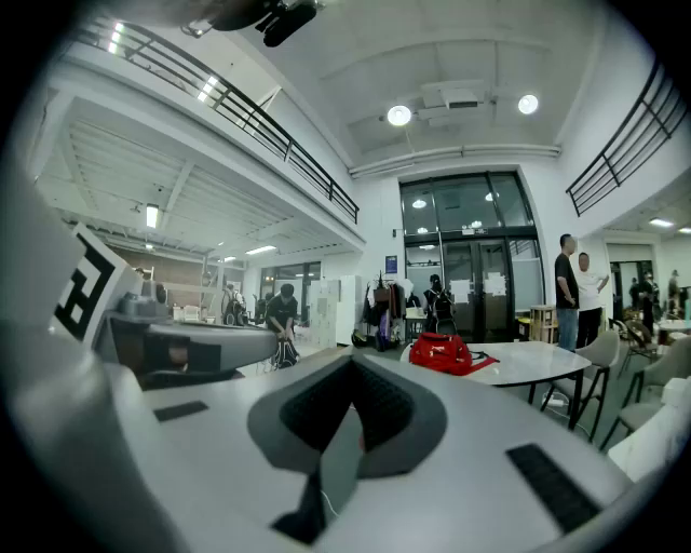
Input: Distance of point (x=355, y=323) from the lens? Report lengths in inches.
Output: It's 142.6 in away.
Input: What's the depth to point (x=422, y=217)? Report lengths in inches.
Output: It's roughly 158.5 in from the lens.
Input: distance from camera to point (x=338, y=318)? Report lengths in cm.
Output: Point (x=338, y=318) sits about 379.3 cm away.
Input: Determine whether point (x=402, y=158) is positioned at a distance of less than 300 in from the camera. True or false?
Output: true
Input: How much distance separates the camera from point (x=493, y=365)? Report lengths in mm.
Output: About 673 mm.
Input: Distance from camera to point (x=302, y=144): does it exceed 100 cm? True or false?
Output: true
